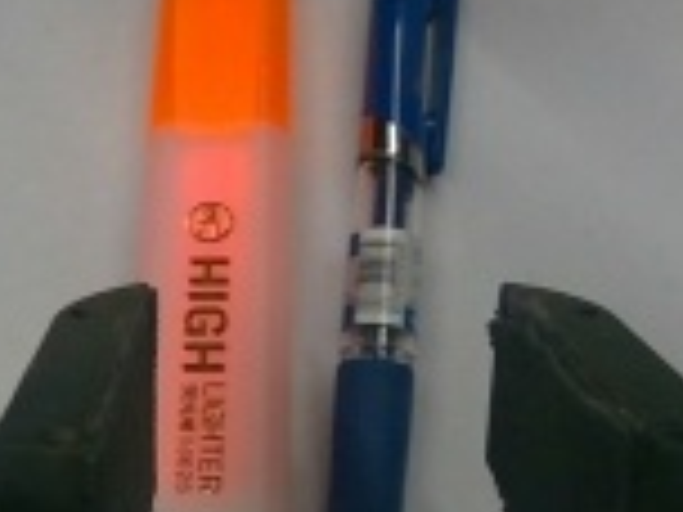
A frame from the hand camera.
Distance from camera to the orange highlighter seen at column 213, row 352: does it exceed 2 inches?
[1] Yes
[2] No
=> [1]
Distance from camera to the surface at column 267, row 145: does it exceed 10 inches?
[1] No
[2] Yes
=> [1]
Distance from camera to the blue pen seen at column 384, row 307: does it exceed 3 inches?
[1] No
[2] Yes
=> [2]
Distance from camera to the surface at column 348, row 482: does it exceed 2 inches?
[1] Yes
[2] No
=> [1]
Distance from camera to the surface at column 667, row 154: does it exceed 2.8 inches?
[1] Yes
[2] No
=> [1]
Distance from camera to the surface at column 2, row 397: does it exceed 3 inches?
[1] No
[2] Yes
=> [2]
